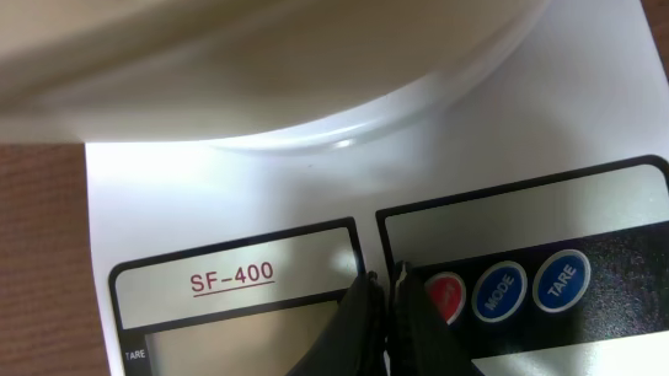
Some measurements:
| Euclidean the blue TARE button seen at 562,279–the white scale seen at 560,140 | 3.2 centimetres |
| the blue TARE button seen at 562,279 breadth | 1.0 centimetres |
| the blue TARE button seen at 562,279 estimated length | 1.5 centimetres |
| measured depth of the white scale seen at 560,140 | 9.2 centimetres |
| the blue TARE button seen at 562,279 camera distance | 9.0 centimetres |
